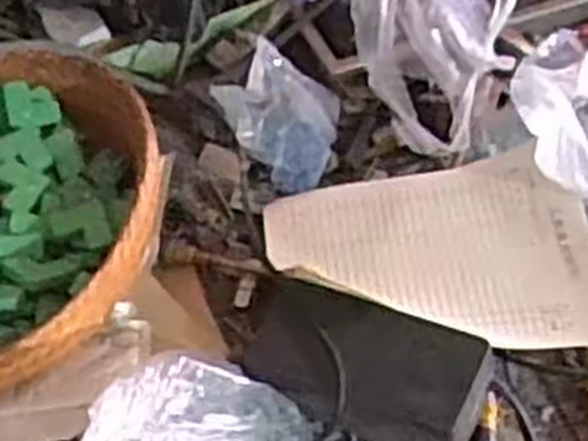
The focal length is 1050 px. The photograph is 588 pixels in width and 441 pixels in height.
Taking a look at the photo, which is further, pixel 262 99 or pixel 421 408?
pixel 262 99

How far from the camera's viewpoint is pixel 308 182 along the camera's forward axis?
92.3 centimetres

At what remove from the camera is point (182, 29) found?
920 millimetres

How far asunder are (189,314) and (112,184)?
0.12m

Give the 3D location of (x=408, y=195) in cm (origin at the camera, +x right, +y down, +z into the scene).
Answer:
(9.7, -2.1, 89.0)

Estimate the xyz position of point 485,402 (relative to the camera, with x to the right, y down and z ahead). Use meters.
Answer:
(0.140, 0.133, 0.761)

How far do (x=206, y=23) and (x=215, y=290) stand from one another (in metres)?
0.28

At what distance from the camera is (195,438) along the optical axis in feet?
2.21

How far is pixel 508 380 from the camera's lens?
2.579ft

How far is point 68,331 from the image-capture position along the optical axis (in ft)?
2.37

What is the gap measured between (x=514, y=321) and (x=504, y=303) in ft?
0.06

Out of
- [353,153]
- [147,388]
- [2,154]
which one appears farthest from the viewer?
[353,153]

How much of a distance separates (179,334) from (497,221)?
273mm

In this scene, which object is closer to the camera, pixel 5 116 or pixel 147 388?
pixel 147 388

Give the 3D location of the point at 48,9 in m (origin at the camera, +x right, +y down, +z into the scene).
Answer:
(-0.223, -0.191, 0.970)

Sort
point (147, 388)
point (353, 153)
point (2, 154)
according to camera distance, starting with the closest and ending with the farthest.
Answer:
point (147, 388), point (2, 154), point (353, 153)

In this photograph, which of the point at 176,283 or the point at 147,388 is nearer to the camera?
the point at 147,388

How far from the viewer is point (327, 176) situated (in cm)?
92.9

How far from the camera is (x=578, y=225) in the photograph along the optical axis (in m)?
0.83

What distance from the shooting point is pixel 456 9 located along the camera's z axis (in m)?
0.87

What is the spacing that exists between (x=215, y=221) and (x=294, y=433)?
0.23 meters

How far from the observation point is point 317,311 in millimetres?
753

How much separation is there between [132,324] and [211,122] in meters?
0.24
